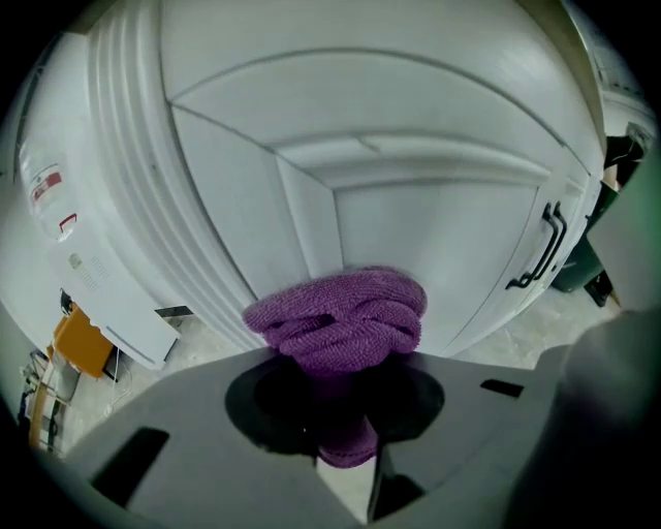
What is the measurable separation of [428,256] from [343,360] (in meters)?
0.081

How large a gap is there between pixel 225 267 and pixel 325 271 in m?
0.059

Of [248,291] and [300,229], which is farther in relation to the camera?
[248,291]

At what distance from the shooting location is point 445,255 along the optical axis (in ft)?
0.292

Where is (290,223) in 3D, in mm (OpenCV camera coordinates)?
(-19, -18, 69)

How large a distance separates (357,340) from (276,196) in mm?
77

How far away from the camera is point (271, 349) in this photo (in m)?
0.081

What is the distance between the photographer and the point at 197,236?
0.067 metres

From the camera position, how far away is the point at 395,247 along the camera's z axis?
0.277 ft

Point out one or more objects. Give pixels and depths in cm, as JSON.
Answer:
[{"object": "white cabinet", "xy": [413, 195], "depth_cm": 6.6}, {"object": "purple cloth", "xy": [340, 319], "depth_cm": 7.8}]

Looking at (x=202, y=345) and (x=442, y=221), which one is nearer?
(x=442, y=221)

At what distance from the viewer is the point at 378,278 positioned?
8.2 cm

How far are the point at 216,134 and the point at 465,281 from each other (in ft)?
0.606

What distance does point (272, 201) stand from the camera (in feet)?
0.203

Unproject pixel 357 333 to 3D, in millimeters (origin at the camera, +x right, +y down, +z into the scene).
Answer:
(13, 35, 74)

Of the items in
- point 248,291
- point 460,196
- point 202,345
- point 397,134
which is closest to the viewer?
point 397,134

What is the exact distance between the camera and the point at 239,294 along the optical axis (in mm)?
95

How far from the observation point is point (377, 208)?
70 millimetres
